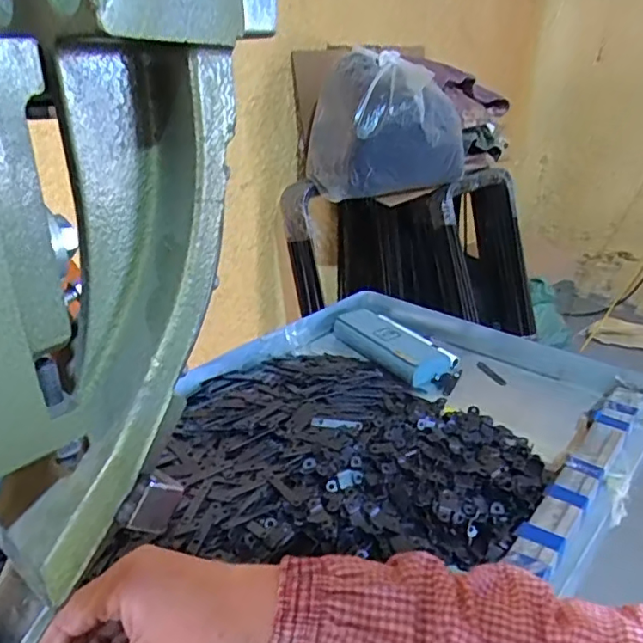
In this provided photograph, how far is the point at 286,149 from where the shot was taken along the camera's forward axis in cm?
154.5

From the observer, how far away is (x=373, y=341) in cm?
71.5

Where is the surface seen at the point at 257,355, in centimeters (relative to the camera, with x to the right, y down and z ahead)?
(-7.7, 4.1, 70.1)

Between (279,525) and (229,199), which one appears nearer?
(279,525)

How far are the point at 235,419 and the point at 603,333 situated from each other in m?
2.30

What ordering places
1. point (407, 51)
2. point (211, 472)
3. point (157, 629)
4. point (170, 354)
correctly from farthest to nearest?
point (407, 51) > point (211, 472) > point (157, 629) > point (170, 354)

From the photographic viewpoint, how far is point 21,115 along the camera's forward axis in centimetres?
16.9

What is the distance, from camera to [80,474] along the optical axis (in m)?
0.23

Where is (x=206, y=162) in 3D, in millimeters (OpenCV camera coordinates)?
(-43, -60, 219)

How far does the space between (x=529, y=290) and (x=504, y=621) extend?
5.465ft

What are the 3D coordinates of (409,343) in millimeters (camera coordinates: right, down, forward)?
(107, 27, 710)

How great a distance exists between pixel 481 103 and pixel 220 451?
4.700 feet

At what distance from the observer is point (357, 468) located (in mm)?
513

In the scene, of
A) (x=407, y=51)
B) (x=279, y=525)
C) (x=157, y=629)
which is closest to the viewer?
(x=157, y=629)

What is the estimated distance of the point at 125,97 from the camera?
217 millimetres

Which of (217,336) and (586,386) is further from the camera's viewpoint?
(217,336)

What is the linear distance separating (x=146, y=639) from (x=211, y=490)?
19.2 cm

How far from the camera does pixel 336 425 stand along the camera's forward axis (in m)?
0.57

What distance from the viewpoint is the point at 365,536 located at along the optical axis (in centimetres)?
44.4

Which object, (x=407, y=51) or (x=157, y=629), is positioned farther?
(x=407, y=51)

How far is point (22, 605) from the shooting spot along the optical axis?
0.25 meters

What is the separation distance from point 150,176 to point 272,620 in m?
0.23

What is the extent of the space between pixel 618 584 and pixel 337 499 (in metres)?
1.35
